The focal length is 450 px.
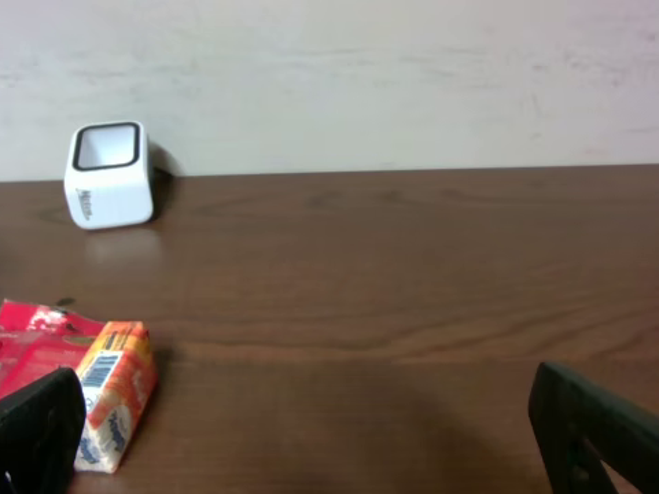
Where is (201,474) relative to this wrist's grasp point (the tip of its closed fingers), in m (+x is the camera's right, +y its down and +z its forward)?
(-0.065, 0.093, 0.150)

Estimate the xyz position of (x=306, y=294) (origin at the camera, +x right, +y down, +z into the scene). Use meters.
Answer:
(-0.020, 0.041, 0.383)

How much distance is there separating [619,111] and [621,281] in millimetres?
304

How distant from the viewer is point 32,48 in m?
0.510

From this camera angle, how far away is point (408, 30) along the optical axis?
524 millimetres

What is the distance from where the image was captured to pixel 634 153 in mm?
619

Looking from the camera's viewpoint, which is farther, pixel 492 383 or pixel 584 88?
pixel 584 88

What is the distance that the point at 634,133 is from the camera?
605 mm

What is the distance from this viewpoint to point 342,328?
0.346 meters

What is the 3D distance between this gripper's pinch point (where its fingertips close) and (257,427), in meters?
0.196

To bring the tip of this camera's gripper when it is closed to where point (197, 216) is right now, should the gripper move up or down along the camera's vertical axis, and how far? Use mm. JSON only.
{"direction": "up", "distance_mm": 70}

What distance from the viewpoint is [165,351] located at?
323 millimetres

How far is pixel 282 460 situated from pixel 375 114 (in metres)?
0.443

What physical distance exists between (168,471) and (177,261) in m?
0.220

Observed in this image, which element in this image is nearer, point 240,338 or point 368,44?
point 240,338

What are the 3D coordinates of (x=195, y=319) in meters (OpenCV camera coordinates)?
(-0.109, 0.058, 0.355)

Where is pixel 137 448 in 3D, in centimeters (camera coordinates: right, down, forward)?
(-11.4, 12.0, 25.7)

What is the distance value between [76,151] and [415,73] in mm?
408

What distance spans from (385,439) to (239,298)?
172 mm

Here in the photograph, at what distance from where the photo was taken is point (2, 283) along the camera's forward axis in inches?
15.52

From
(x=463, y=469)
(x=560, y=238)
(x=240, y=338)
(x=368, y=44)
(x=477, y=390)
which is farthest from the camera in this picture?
(x=368, y=44)

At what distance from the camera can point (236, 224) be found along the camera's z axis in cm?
48.6

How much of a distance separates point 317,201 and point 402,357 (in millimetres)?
260

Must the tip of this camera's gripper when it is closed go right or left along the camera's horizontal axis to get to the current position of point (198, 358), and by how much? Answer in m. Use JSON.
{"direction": "left", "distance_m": 0.089}

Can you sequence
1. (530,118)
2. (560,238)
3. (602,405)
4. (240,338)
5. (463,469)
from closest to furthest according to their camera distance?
(602,405)
(463,469)
(240,338)
(560,238)
(530,118)

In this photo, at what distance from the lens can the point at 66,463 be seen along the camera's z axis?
84mm
